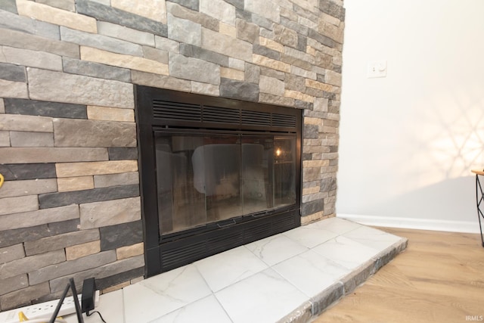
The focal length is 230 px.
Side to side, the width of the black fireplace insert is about ninety-nine centimetres.
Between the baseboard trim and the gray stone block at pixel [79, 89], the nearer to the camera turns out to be the gray stone block.
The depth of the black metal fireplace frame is one hundred sixteen centimetres.
